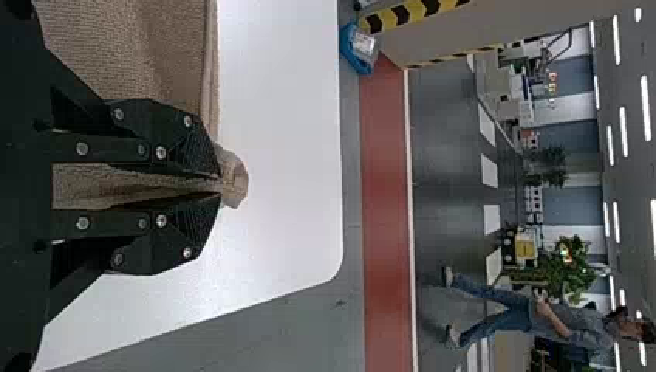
Which one is farther, camera-wise: the spot at pixel [426, 208] or the spot at pixel [379, 106]?
The spot at pixel [426, 208]
Which one is farther, camera-wise: the spot at pixel [95, 284] or the spot at pixel [359, 157]?
The spot at pixel [359, 157]
Which one is farther, camera-wise: the spot at pixel [550, 223] or the spot at pixel [491, 37]?
The spot at pixel [550, 223]
How far does the camera sit from the spot at pixel [563, 65] in m?
Approximately 11.87 metres
Next, the distance between the spot at pixel [491, 37] and the spot at pixel [379, 106]. In m, please.
Approximately 0.91 metres
how far away is the spot at pixel [95, 284] from the spot at pixel [426, 208]
In m, please.
Approximately 3.24 metres
